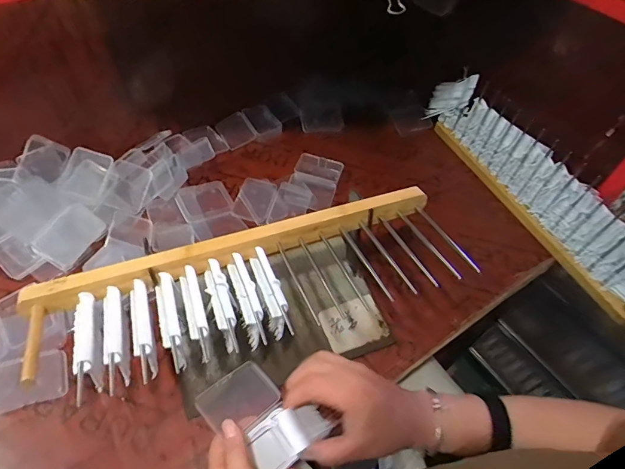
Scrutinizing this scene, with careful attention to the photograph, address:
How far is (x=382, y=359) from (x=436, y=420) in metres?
0.161

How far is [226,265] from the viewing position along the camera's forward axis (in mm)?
477

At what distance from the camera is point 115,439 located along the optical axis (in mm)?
479

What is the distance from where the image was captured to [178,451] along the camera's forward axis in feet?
1.565

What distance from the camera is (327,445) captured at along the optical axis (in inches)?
14.93

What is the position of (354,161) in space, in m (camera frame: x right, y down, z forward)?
(0.081, -0.141, 0.784)

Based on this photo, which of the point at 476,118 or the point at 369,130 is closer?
the point at 476,118

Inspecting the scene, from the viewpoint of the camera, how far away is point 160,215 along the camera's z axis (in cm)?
67.5

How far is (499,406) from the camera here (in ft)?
1.379

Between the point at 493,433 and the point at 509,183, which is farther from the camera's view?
the point at 509,183

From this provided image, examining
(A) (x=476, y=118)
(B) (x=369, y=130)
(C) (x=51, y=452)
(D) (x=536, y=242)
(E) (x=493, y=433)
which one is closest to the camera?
(E) (x=493, y=433)

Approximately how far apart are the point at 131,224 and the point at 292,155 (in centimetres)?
33.4

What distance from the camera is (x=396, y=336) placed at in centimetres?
58.5

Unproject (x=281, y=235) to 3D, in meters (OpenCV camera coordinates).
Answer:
(-0.038, 0.001, 0.493)

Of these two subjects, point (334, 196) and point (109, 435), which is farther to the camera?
point (334, 196)

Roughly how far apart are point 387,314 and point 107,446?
1.316ft

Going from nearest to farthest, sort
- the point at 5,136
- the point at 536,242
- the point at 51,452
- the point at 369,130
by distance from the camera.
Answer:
1. the point at 51,452
2. the point at 5,136
3. the point at 536,242
4. the point at 369,130

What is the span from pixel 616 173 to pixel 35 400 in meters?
0.954

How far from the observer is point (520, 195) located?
0.717m

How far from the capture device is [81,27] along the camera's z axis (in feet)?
1.859

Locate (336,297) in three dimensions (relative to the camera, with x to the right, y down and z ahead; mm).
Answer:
(35, 94, 604)

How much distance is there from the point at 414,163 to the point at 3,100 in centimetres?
68.7

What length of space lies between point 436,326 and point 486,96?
437mm
